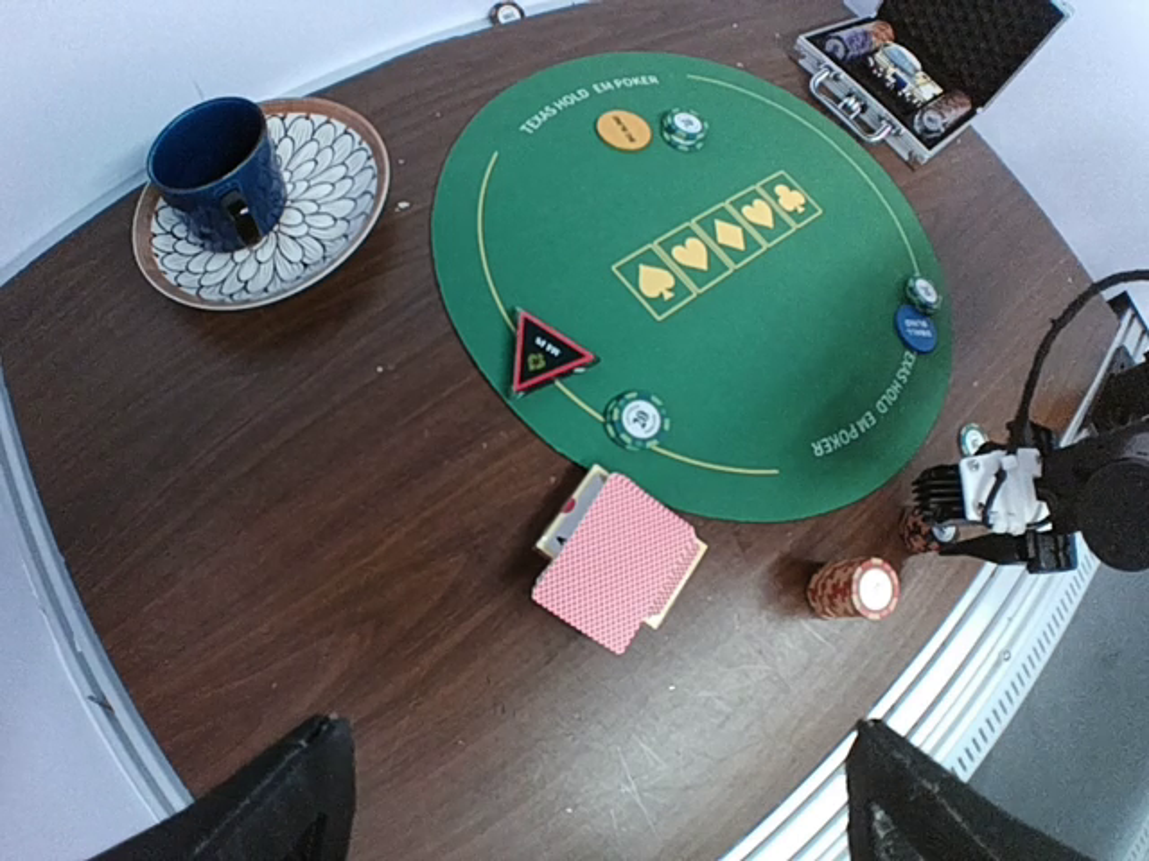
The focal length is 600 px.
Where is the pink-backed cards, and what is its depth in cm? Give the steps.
Pixel: (620, 560)
Edge pixels: (577, 630), (664, 507)
Apparent size = sqrt((664 - 577)**2 + (630 - 507)**2) = 151 px
Actual size ~ 9.2 cm
Depth = focal length * actual size / apparent size = 600 * 9.2 / 151 = 36.6 cm
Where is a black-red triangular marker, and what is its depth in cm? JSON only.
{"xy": [550, 350], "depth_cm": 40.7}
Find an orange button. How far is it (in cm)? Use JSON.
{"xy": [620, 128], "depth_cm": 49.1}
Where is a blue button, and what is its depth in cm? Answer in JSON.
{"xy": [916, 327], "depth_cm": 49.3}
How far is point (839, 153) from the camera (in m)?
0.549
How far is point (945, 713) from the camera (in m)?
0.401
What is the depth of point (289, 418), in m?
0.371
